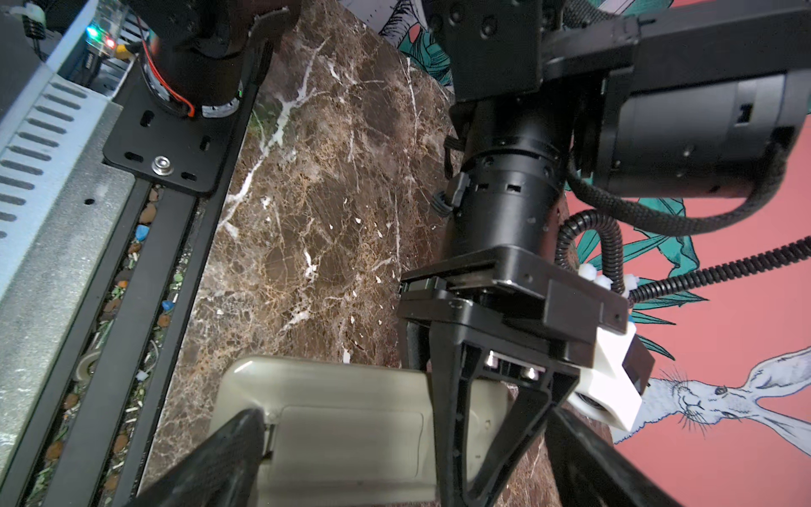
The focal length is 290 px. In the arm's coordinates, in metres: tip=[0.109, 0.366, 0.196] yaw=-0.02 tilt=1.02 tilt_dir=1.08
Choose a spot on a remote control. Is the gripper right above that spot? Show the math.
Remote control: pixel (307, 385)
Going straight down, the gripper lands at: (368, 420)
Gap right in the picture ≈ -0.023 m
Gap up in the picture ≈ 0.012 m
Picture right, in the arm's axes = (cos(yaw), sin(yaw)) = (cos(-0.02), sin(-0.02)) = (1.000, -0.020)
Picture up, in the arm's axes = (-sin(yaw), cos(yaw)) = (0.020, 1.000)
Move = gap right × picture right + gap up × picture up = -0.023 × (1.000, -0.020) + 0.012 × (0.020, 1.000) = (-0.023, 0.012) m
Target = tip + move = (0.109, 0.366) + (-0.023, 0.012) = (0.086, 0.378) m
Distance to move = √((-0.023)² + 0.012²) = 0.026 m
Lined up (within 0.02 m)? 0.026 ≥ 0.02, so no
